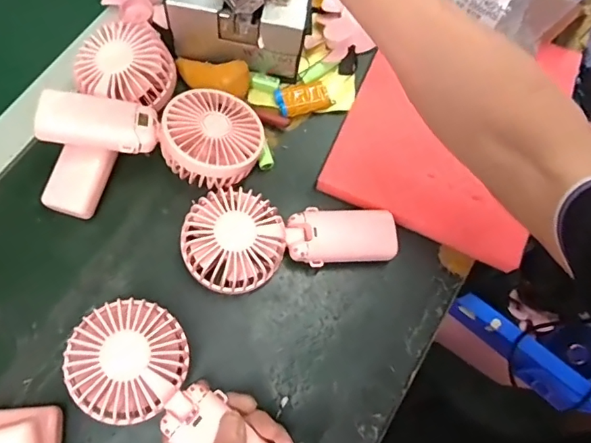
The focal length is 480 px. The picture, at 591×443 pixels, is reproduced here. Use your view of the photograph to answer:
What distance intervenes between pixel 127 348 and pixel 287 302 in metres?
0.15

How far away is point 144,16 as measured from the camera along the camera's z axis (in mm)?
483

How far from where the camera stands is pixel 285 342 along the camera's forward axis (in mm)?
417

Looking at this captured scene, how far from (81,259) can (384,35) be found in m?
0.30

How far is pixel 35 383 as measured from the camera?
37.8 centimetres

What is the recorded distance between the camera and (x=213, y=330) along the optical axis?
0.41 metres

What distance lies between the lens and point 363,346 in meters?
0.42

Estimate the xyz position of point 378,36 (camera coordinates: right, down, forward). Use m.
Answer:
(0.055, -0.123, 0.326)

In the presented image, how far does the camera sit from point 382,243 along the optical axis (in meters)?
0.43

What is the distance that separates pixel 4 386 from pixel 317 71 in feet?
1.29

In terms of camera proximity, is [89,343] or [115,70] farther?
[115,70]

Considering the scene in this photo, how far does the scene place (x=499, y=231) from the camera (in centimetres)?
45.1

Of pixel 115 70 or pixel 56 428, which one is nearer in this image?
pixel 56 428

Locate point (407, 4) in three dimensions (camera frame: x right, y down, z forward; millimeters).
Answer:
(70, -136, 307)

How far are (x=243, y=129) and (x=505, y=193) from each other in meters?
0.22

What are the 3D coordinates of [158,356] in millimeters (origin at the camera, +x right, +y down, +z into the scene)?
(-98, 97, 343)

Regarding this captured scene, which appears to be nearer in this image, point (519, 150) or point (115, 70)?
point (519, 150)

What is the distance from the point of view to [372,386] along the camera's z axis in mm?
412

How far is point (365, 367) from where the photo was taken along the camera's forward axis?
417 mm

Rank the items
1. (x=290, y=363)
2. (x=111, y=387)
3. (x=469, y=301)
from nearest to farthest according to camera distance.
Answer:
(x=111, y=387) < (x=290, y=363) < (x=469, y=301)

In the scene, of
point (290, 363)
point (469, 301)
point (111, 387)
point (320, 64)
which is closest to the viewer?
point (111, 387)

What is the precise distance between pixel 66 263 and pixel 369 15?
1.027 ft
